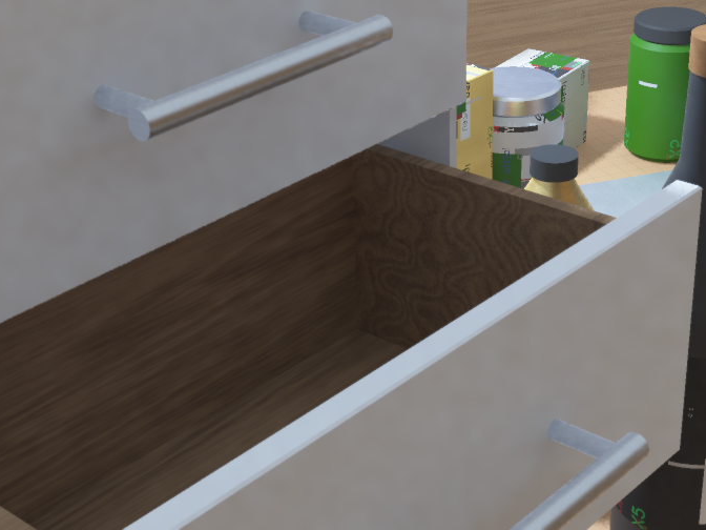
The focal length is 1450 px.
[INFO] the jar @ x=659, y=81 distance from viewpoint: 124.2 centimeters
[INFO] lens-to-surface at x=188, y=34 distance: 51.2 centimeters
[INFO] closer one (the surface at x=168, y=330, the surface at x=600, y=92): the surface at x=168, y=330
